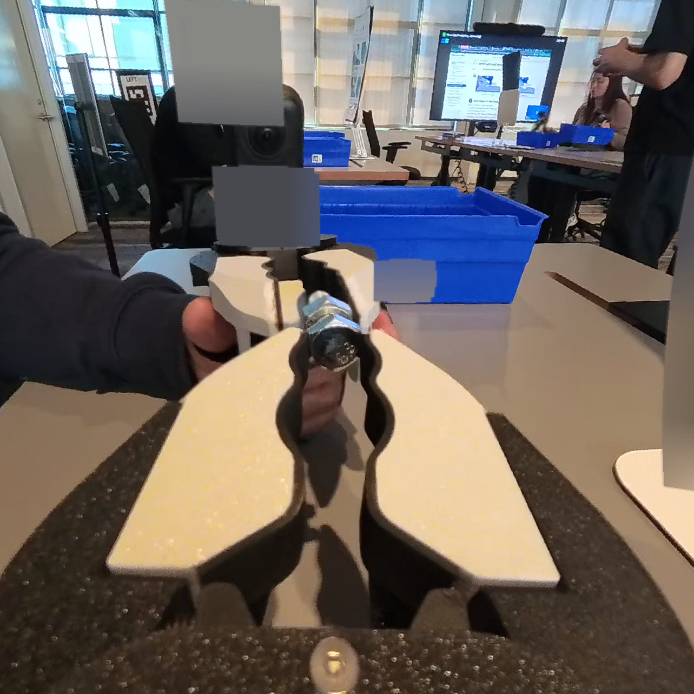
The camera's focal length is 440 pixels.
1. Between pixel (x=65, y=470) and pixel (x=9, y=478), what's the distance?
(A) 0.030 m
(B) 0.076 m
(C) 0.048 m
(A) 0.030 m
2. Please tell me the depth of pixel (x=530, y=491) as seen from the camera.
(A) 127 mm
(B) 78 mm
(B) 78 mm
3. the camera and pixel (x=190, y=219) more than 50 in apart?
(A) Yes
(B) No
(A) Yes
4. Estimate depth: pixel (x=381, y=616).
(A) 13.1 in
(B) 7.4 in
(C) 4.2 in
(B) 7.4 in
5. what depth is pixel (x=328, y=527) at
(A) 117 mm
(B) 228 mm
(B) 228 mm
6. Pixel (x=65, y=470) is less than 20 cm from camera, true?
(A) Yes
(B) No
(B) No
